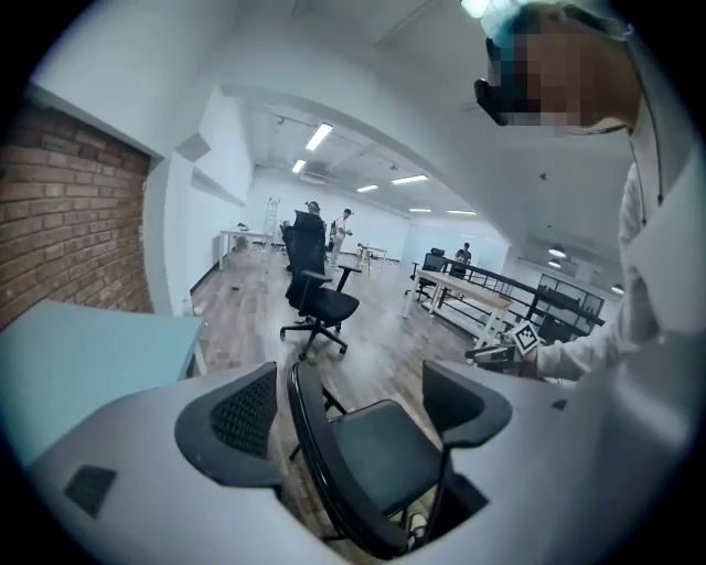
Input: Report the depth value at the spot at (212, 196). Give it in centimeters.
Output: 218.3 cm
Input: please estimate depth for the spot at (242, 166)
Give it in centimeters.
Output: 321.4 cm
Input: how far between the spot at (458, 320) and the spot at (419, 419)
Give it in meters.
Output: 2.089 m
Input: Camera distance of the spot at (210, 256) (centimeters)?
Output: 252.7 cm
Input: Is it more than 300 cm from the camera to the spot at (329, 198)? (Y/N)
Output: Y
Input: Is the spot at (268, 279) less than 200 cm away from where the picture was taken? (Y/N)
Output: N
